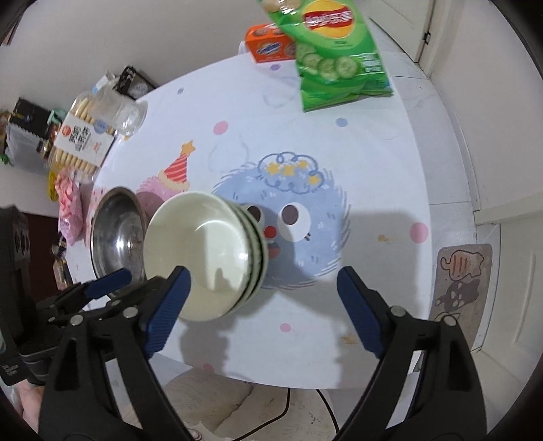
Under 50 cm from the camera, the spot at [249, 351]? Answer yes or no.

yes

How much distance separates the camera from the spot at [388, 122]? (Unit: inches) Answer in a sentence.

The spot at [388, 122] appears at a camera distance of 8.4 in.

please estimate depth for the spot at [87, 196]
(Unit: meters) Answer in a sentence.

The spot at [87, 196] is at a depth of 0.397 m.

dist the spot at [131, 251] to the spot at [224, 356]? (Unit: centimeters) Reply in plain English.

Straight-line distance, the spot at [131, 251] to the spot at [224, 356]: 23.1 cm.

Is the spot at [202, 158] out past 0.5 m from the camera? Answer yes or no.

no

